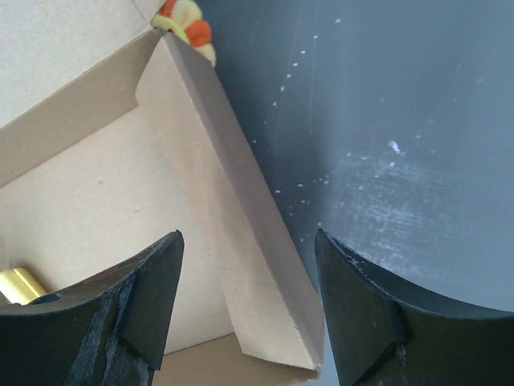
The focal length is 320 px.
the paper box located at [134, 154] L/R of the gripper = left
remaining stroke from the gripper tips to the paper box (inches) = 4
